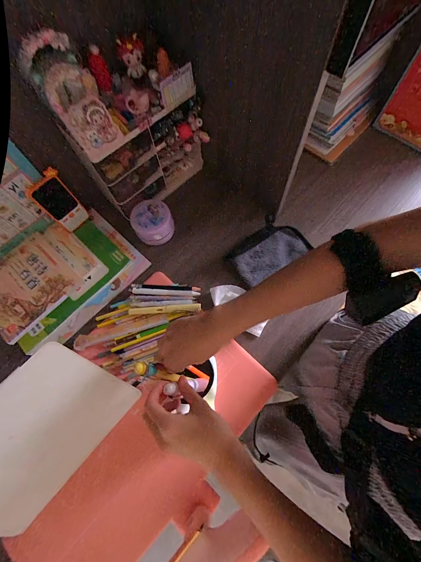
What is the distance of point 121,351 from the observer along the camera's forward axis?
469mm

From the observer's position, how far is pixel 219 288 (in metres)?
0.495

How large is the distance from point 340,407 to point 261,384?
0.147 m

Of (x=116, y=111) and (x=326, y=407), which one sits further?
(x=116, y=111)

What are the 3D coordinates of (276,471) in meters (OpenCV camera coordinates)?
(0.095, 0.272, 0.364)

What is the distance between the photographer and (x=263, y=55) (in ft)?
1.238

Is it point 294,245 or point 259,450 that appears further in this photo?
point 294,245

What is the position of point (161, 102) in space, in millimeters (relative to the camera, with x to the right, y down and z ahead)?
(-84, -305, 435)

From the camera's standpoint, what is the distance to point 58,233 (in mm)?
536

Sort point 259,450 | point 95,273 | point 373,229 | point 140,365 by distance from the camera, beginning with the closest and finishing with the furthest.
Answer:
point 373,229
point 140,365
point 259,450
point 95,273

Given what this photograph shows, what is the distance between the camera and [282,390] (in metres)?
0.437

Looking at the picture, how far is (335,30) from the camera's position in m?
0.333

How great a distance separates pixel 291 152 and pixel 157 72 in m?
0.315

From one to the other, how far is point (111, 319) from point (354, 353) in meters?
0.417

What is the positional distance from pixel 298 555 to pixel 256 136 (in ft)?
2.112

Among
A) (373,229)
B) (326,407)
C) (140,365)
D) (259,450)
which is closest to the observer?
(373,229)

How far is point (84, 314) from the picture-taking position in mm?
512

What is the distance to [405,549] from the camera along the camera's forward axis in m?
0.211

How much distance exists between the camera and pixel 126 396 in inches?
16.44

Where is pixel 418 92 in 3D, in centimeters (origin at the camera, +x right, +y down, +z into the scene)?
(43.8, -39.6, 53.5)

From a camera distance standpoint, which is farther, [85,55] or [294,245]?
[294,245]

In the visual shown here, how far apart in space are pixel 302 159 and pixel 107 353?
1.938 feet
